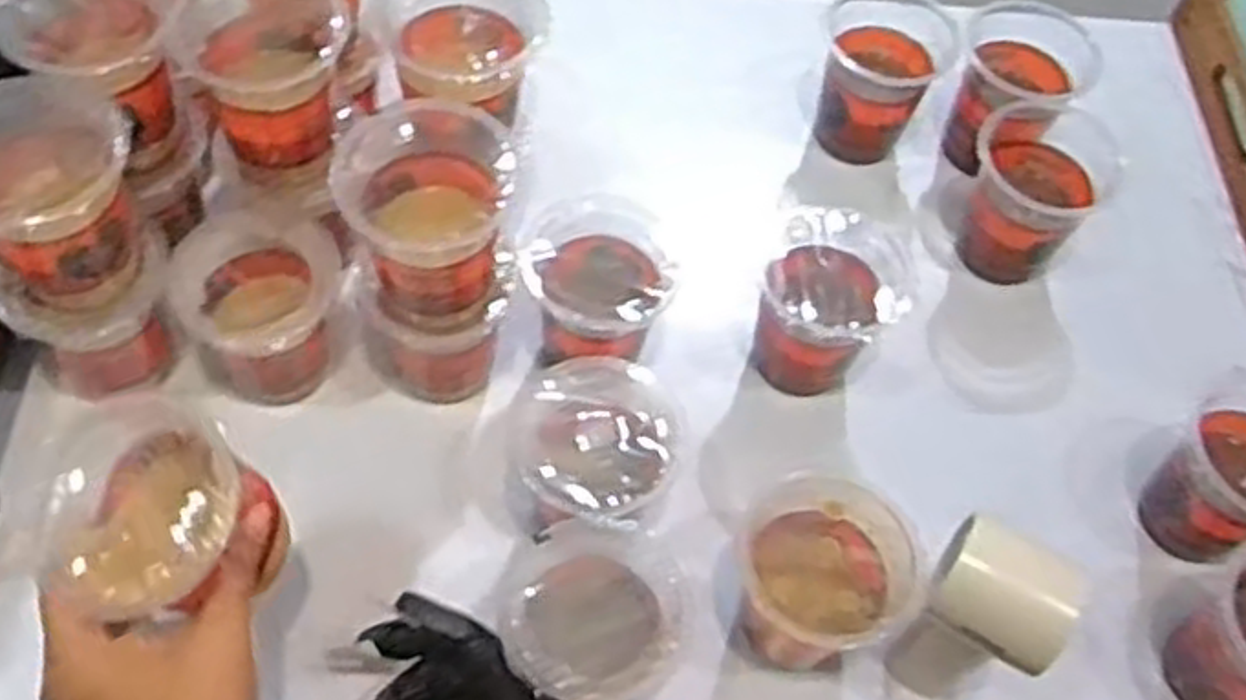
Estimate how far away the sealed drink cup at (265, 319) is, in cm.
70.7
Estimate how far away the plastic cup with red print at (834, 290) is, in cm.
73.5
